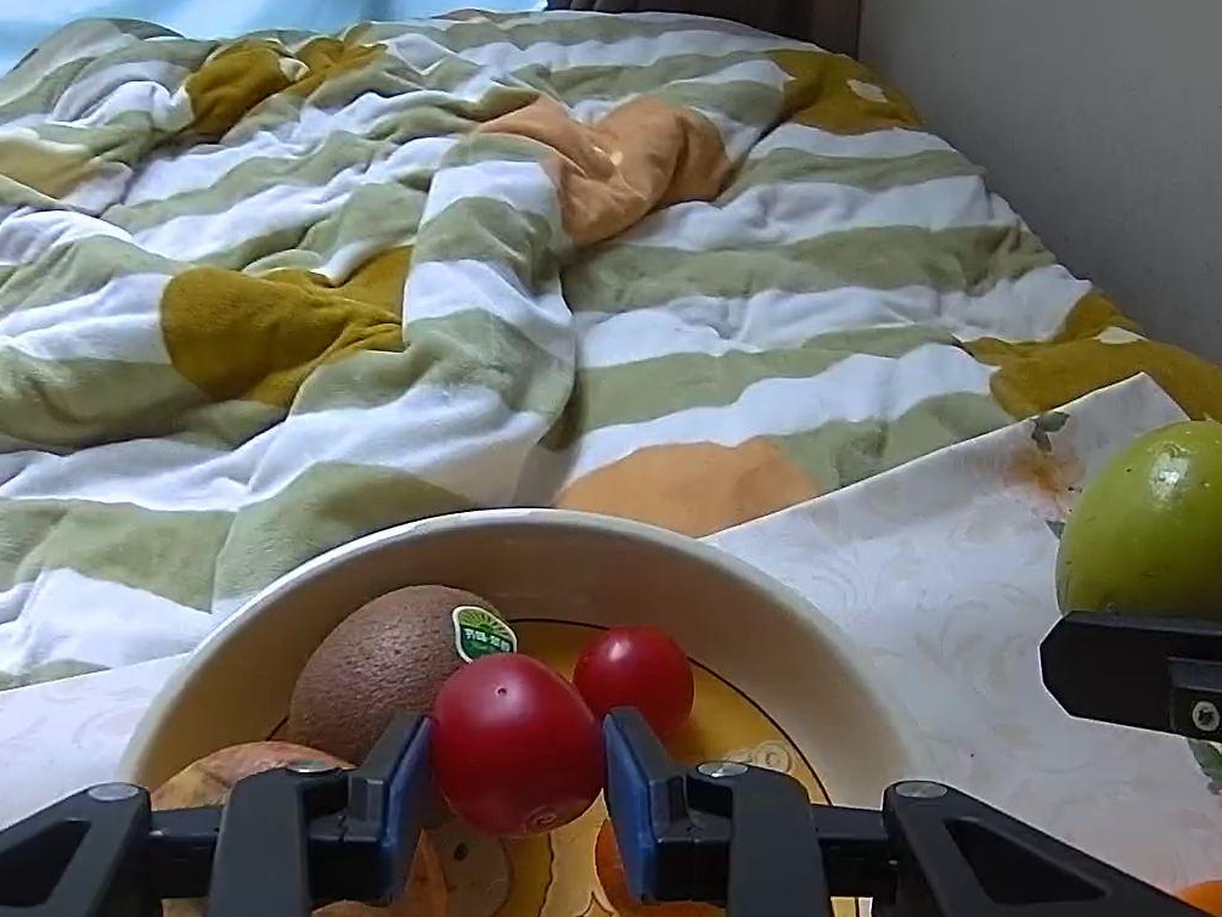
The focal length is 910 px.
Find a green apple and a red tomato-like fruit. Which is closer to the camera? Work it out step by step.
Green apple: at (1190, 519), depth ≈ 11.2 cm
Red tomato-like fruit: at (516, 744), depth ≈ 13.8 cm
Depths: 11.2 < 13.8
Closer to the camera: green apple
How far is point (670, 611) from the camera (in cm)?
23.7
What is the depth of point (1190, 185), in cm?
65.0
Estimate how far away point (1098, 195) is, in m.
0.777
